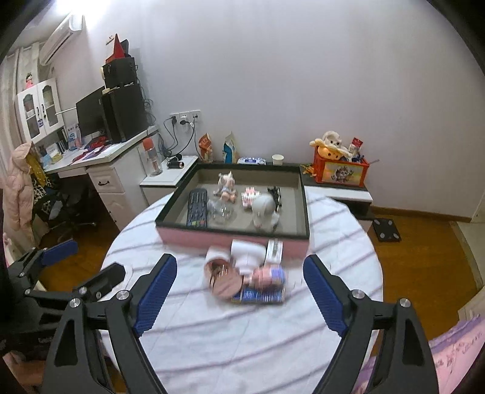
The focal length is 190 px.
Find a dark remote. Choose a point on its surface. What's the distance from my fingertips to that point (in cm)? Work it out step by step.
Where the fingertips would meet: at (240, 259), depth ≈ 12.9 cm
Dark remote: at (197, 212), depth ≈ 40.3 cm
Forward = object depth − fingertip depth = 40.3 − 12.9 = 27.4 cm
Right of the fingertips ≈ -9.1 cm
Down from the fingertips ≈ -2.6 cm
Total distance = √(forward² + right² + down²) = √(27.4² + (-9.1)² + (-2.6)²) = 29.0 cm
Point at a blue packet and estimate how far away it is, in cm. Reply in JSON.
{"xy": [261, 295], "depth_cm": 25.4}
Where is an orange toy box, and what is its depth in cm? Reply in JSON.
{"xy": [341, 170], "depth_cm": 96.5}
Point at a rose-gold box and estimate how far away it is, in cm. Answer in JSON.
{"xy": [224, 279], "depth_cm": 25.1}
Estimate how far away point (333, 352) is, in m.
0.17
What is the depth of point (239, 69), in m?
0.92
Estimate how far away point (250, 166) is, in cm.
47.8
